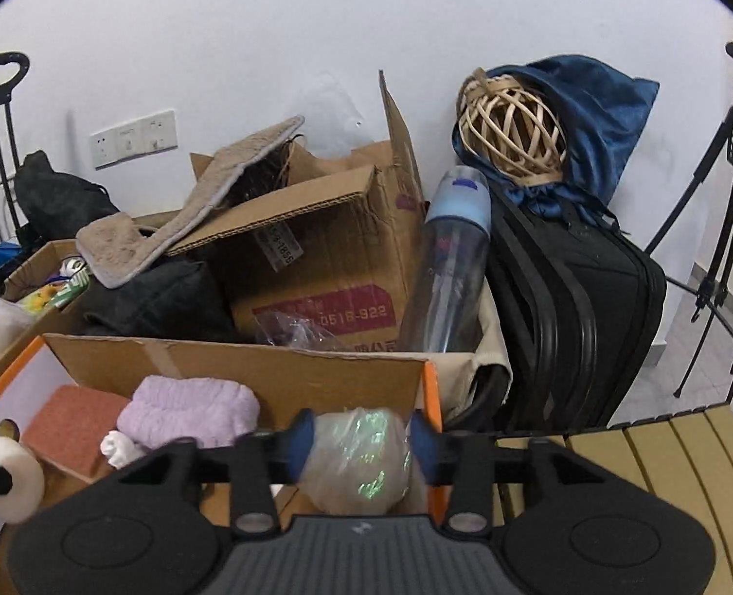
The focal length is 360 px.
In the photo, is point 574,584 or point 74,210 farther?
point 74,210

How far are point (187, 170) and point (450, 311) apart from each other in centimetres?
66.3

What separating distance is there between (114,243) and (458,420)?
1.339 ft

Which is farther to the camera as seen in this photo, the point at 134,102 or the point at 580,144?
the point at 134,102

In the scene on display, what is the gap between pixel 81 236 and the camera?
0.368m

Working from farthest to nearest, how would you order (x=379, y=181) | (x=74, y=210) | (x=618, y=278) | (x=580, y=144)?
(x=74, y=210) → (x=580, y=144) → (x=618, y=278) → (x=379, y=181)

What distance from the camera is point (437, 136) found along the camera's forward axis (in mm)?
650

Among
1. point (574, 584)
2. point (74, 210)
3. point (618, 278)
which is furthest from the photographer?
point (74, 210)

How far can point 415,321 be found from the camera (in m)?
0.333

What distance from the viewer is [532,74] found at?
0.455 metres

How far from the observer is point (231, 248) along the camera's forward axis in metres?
0.378

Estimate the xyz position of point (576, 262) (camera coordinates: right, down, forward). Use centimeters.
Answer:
(24.8, -4.7, 37.8)

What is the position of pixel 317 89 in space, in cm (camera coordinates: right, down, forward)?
(-8.8, -39.1, 59.3)

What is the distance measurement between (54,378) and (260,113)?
0.600 m

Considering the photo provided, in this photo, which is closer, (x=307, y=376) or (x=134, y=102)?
(x=307, y=376)

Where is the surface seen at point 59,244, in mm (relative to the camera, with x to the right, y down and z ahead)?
(-498, -102, 427)

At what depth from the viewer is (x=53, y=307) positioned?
271 mm

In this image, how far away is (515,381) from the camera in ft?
0.855

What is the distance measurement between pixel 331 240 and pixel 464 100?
0.401 metres

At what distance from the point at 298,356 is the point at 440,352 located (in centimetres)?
14.0

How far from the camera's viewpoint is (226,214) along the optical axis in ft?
1.121

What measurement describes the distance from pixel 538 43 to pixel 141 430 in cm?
84.2

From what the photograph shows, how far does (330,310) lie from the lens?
36.6cm
